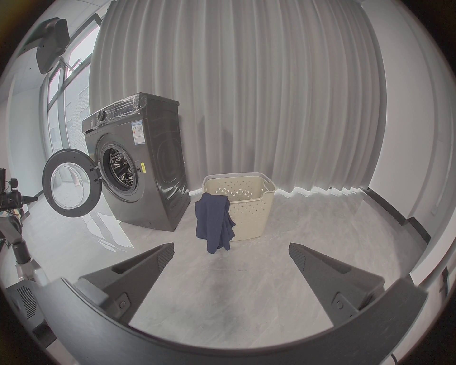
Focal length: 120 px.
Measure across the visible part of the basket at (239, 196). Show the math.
Actual size ~ 41.6 cm
Endpoints: (238, 173), (242, 239)
Apparent size = sqrt((242 - 238)**2 + (239 - 173)**2) = 66 px
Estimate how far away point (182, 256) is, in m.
0.618
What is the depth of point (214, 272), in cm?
54.3
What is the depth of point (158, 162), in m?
0.597
